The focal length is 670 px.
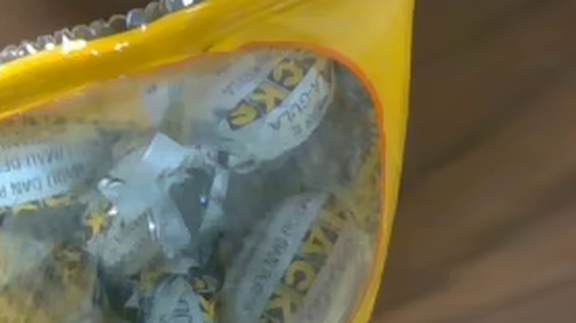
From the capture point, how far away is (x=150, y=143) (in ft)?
0.287

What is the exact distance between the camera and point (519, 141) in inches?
6.83

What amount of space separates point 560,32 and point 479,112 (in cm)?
2.7

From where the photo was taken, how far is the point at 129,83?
9.0 cm

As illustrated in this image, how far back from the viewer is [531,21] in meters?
0.176

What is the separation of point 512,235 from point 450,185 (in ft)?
0.062

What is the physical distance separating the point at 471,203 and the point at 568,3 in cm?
5.3

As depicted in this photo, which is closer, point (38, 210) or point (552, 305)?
point (38, 210)

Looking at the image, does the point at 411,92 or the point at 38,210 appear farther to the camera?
the point at 411,92

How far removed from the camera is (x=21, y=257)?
8.4cm

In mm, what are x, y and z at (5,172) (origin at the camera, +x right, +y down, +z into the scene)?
(-37, 1, 84)

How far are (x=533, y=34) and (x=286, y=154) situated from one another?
107mm

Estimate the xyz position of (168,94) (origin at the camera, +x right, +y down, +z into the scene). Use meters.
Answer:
(-0.016, -0.009, 0.090)

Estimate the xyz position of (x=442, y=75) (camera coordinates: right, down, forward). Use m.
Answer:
(0.037, -0.021, 0.174)

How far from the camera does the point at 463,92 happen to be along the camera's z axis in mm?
174

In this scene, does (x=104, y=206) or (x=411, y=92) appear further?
(x=411, y=92)

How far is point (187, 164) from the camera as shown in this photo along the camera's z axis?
87 mm

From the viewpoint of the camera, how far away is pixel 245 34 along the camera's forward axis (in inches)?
3.73

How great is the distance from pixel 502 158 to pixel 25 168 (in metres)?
0.123

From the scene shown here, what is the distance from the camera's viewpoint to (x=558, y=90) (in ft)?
0.573
